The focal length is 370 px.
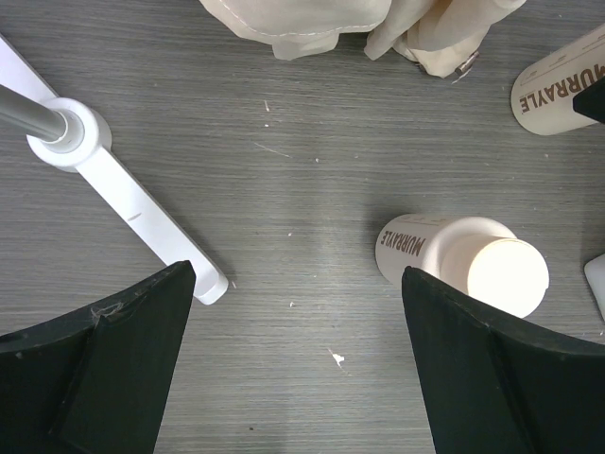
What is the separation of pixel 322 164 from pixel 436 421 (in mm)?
259

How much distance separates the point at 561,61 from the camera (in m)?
0.294

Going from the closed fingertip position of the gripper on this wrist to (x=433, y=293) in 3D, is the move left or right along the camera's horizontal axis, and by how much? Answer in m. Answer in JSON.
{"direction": "right", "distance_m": 0.043}

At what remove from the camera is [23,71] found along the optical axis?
0.307 metres

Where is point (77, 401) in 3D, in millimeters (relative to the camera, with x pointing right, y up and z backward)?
(-44, -34, -72)

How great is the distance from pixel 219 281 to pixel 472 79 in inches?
11.72

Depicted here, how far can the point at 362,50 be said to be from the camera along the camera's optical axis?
1.113 feet

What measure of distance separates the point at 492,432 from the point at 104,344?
0.088m

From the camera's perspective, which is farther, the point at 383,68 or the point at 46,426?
the point at 383,68

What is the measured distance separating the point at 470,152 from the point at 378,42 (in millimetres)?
142

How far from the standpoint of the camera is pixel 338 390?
35.4cm

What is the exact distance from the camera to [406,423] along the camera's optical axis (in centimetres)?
36.0

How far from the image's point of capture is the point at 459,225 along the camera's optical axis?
0.225 m

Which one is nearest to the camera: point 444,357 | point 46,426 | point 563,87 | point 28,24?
point 46,426

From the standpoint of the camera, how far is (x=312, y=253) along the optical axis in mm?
346

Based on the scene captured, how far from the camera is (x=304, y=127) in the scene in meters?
0.339

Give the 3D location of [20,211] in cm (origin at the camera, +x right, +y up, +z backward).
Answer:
(-25.2, 1.5, -32.7)

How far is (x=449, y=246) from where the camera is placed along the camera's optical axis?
22.3 cm

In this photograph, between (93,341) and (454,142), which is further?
(454,142)

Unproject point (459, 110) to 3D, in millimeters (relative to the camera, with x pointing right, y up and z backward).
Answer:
(149, 112, -348)

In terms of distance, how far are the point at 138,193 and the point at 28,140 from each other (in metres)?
0.094

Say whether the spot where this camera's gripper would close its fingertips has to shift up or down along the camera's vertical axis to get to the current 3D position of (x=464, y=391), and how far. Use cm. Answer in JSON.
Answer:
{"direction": "down", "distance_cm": 2.5}

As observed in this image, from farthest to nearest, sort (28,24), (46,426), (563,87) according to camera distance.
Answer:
(28,24)
(563,87)
(46,426)

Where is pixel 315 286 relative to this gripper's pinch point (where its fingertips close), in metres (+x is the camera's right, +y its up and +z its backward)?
(0.014, -0.037, -0.198)

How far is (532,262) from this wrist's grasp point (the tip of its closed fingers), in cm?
13.5

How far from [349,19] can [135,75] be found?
26.8cm

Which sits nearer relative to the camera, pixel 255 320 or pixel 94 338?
pixel 94 338
